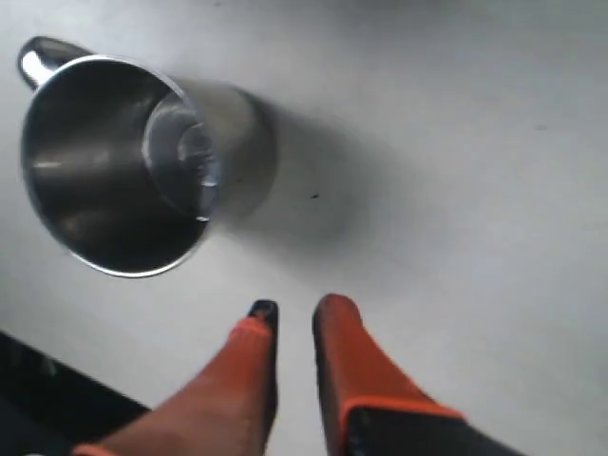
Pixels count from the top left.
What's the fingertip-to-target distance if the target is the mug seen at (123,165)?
Right now, the mug seen at (123,165) is 150 mm from the gripper tips.
